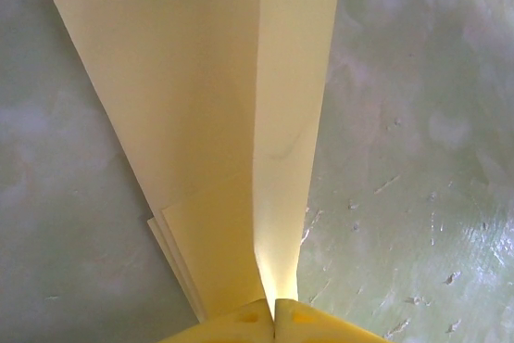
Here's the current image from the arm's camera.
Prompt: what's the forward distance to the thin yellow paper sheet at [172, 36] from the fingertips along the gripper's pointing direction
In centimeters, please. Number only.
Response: 3.0

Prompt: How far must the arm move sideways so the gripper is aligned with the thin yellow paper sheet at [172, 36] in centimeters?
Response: left: 2.7

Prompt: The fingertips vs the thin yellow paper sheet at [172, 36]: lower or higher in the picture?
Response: lower

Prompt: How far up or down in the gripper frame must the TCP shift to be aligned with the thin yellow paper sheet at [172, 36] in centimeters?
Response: up: 6.0

